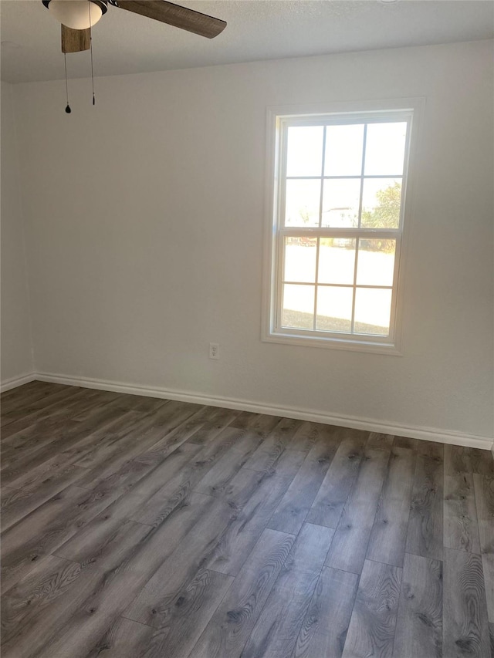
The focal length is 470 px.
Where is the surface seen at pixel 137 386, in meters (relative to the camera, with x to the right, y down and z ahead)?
(-0.95, 0.50, 4.04)

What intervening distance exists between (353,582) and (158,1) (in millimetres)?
2364

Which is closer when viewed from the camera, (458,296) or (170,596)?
(170,596)

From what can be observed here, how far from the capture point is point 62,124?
3846 millimetres

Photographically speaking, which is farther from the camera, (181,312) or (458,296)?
(181,312)

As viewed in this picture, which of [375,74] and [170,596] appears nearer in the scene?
[170,596]

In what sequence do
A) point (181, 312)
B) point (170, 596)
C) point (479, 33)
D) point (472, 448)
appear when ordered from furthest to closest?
point (181, 312)
point (472, 448)
point (479, 33)
point (170, 596)

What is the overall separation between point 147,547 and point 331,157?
8.82 ft

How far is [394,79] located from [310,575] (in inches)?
113

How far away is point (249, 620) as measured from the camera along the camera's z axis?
1703mm

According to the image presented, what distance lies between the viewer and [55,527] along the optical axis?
2213 mm

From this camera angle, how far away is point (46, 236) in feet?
13.5

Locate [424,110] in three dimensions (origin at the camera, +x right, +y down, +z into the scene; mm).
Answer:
(1113, -1366, 2912)

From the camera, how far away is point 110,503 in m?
2.41

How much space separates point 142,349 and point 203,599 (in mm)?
2455

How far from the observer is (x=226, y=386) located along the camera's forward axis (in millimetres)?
3729

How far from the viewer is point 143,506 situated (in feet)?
7.85

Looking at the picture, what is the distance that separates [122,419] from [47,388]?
110cm

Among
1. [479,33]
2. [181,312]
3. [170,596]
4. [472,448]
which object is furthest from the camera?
[181,312]

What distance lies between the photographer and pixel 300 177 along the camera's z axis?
132 inches

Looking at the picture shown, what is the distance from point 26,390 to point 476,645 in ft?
12.2

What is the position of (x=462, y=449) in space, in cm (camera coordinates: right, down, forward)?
(143, 80, 310)

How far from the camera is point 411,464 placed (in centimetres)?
287
